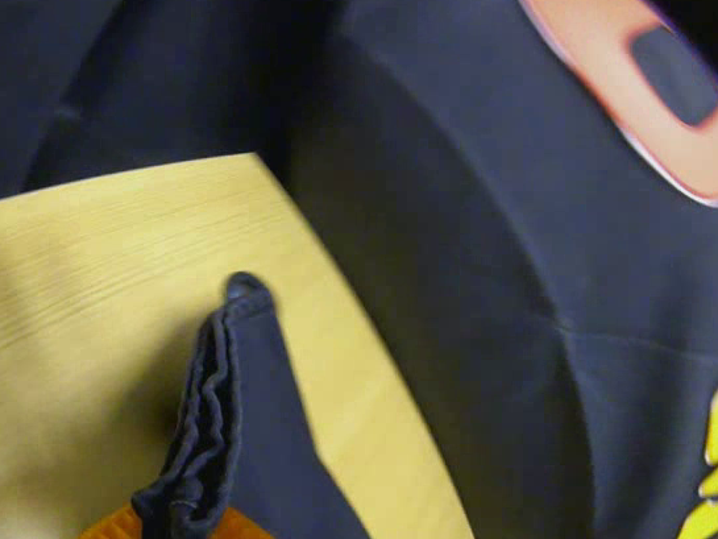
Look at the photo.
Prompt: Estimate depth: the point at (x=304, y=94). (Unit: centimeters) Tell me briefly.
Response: Roughly 36.6 cm.

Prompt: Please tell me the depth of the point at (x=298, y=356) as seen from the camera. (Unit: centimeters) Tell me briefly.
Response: Somewhere near 33.5 cm.

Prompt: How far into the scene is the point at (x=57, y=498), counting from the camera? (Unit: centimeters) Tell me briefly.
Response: 13.7 cm or so.

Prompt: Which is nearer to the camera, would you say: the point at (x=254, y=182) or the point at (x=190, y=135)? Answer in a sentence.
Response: The point at (x=254, y=182) is the nearer one.

